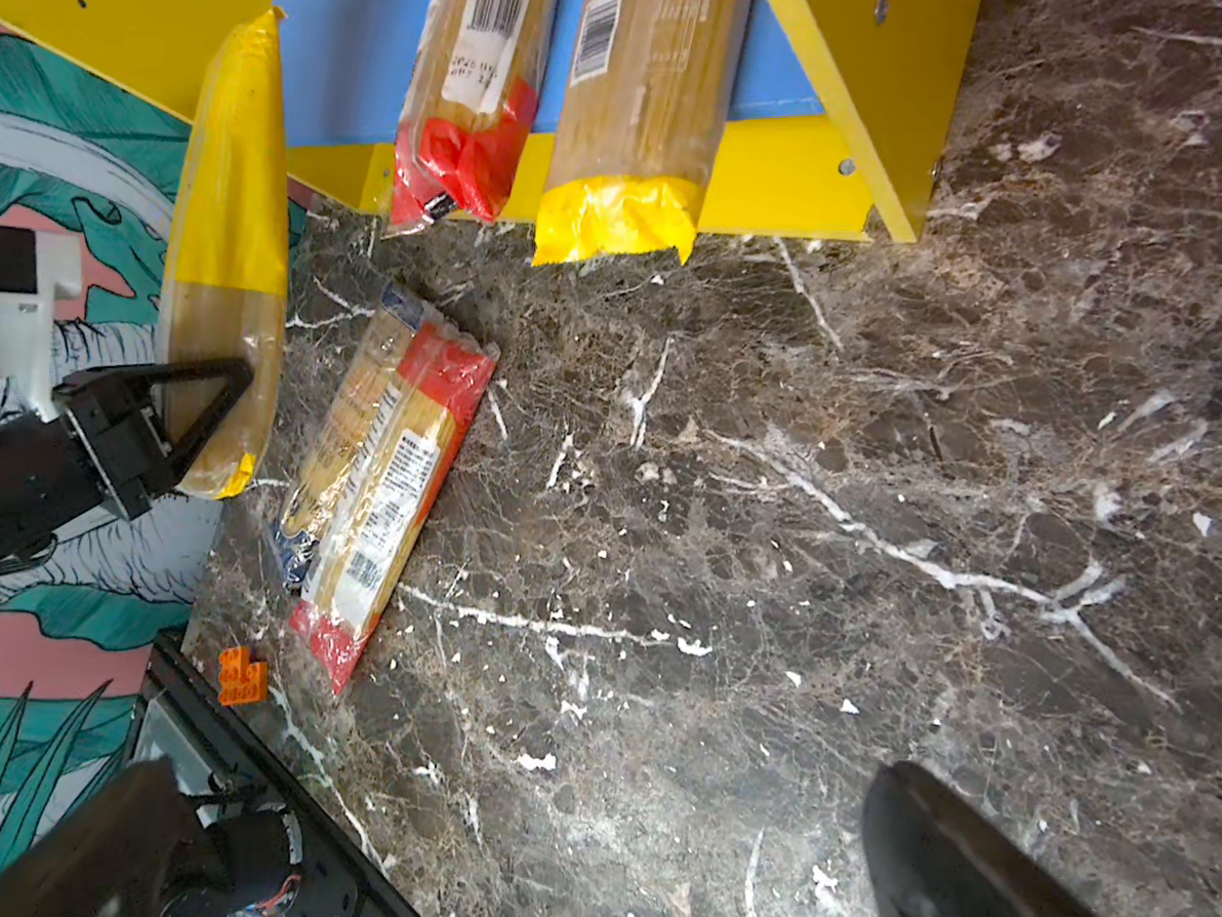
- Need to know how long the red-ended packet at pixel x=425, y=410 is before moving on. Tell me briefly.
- Best guess, 0.280 m.
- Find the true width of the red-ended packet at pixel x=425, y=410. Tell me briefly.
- Around 0.070 m across.
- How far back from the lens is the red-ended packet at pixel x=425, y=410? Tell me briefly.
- Roughly 0.533 m from the viewpoint.
